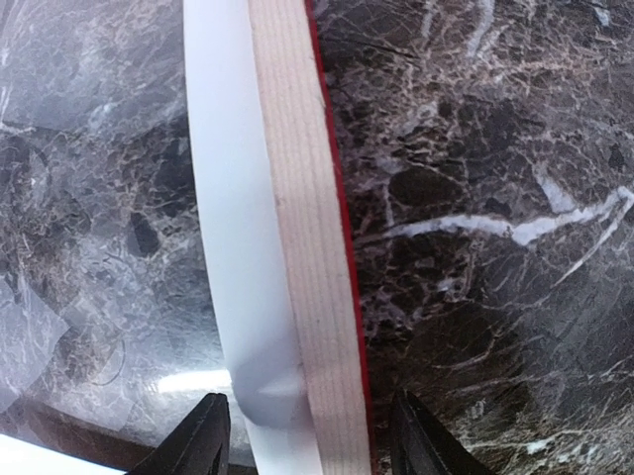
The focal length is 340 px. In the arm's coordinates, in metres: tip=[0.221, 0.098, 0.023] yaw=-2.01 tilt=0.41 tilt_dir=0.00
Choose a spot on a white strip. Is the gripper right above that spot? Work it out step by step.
White strip: pixel (232, 167)
Spot straight below the gripper: (310, 406)
Gap right in the image ≈ -0.022 m
Gap up in the image ≈ 0.072 m
Image right, in the arm's axes = (cos(yaw), sin(yaw)) = (cos(-2.01), sin(-2.01)) = (-0.425, -0.905)
Image up, in the arm's axes = (-sin(yaw), cos(yaw)) = (0.905, -0.425)
Move = gap right × image right + gap up × image up = -0.022 × (-0.425, -0.905) + 0.072 × (0.905, -0.425) = (0.075, -0.011) m
Goal = tip + move = (0.221, 0.098) + (0.075, -0.011) = (0.296, 0.087) m
Length of the move = √(0.075² + (-0.011)²) = 0.076 m
Lined up (within 0.02 m)? 0.076 ≥ 0.02, so no
